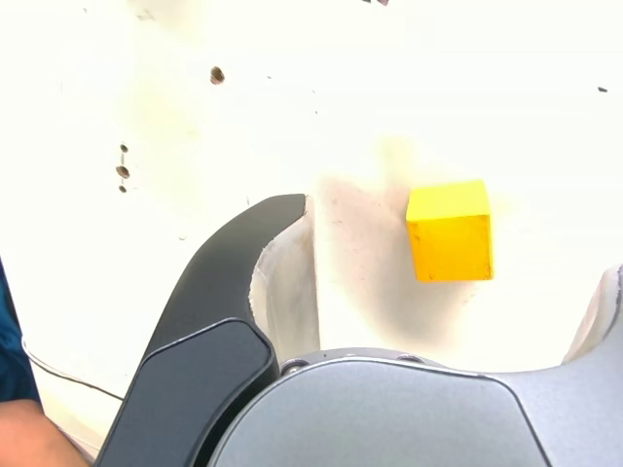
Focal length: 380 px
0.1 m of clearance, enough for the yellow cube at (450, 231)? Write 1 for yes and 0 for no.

1

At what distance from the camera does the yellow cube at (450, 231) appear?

19.3 cm.

